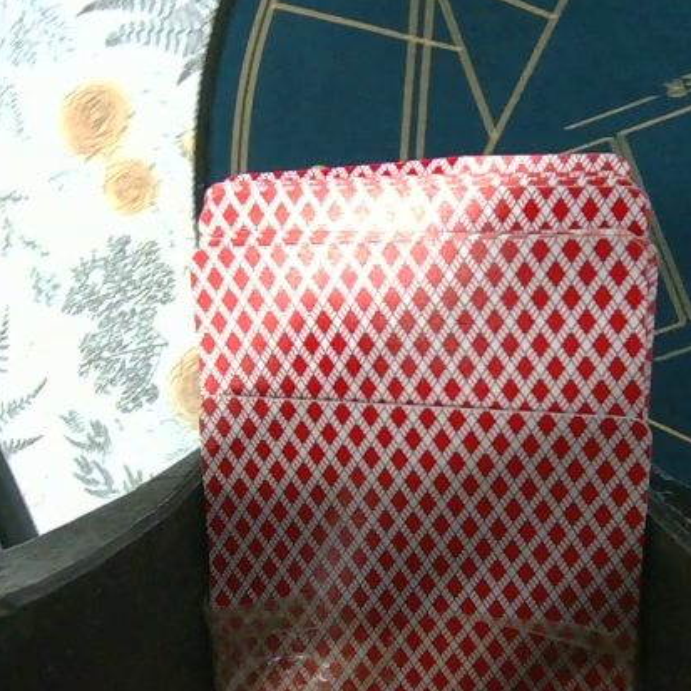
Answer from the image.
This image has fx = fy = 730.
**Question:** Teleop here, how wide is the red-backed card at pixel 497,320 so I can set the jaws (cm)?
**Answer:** Approximately 2.3 cm

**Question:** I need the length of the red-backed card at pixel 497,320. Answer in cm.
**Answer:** Approximately 6.2 cm

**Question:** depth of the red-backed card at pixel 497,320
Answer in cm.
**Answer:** Approximately 9.7 cm

